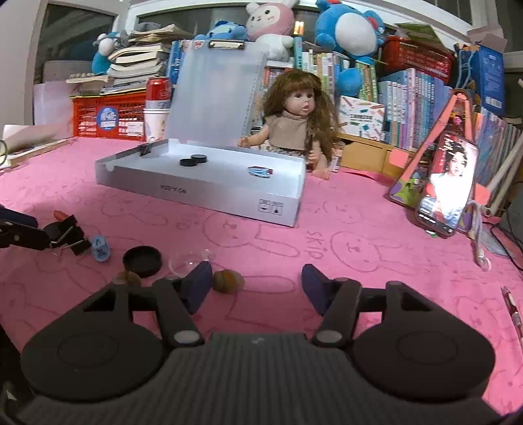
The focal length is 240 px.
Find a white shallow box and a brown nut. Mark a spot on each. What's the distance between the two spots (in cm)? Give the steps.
White shallow box: at (209, 193), depth ~ 27.6 cm
Brown nut: at (228, 281), depth ~ 16.5 cm
Difference in the image plane ~ 7.7 cm
Depth difference = 27.6 - 16.5 = 11.1 cm
Distance = sqrt(difference in the image plane**2 + depth difference**2) = sqrt(7.7**2 + 11.1**2) = 13.5 cm
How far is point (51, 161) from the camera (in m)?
0.386
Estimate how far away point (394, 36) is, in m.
0.462
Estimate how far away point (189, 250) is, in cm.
21.0
